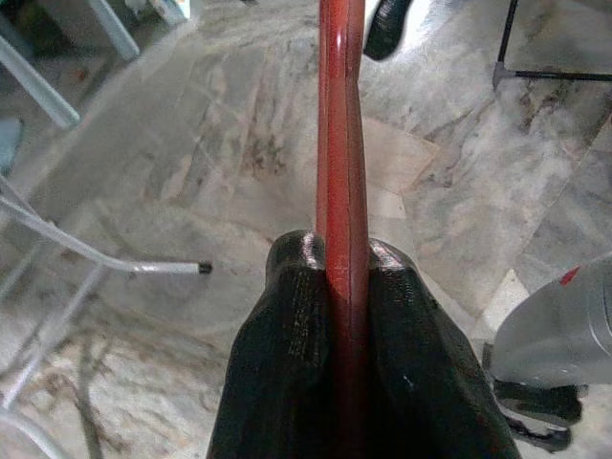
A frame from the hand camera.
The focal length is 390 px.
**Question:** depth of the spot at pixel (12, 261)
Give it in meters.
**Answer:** Around 1.108 meters

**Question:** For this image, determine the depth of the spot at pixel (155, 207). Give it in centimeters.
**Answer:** Around 111.7 centimeters

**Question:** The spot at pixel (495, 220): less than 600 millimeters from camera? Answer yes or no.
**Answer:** No

